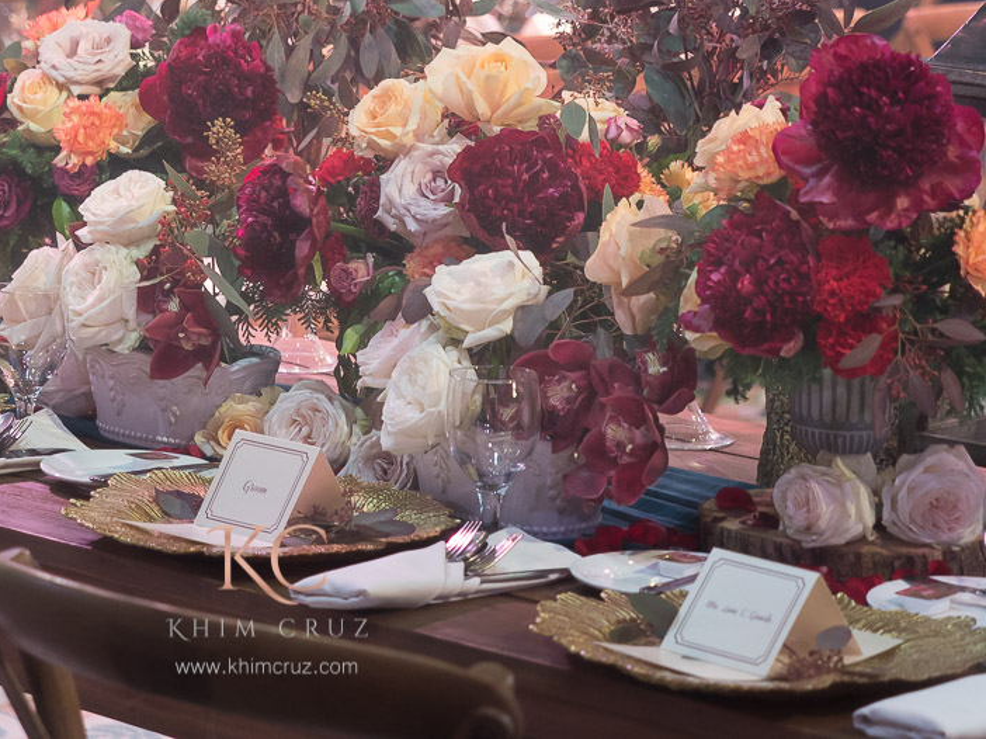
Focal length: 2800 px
The white place card at (268, 486) width? Give it in centimeters. A rough figure will do. 9 centimeters
Could you tell me whether the wine glass at (495, 429) would fit into a gap 10 centimeters wide? Yes
Range to the gold leaf-patterned charger at (146, 509)? Give it in centimeters. A rough figure will do. 243 centimeters
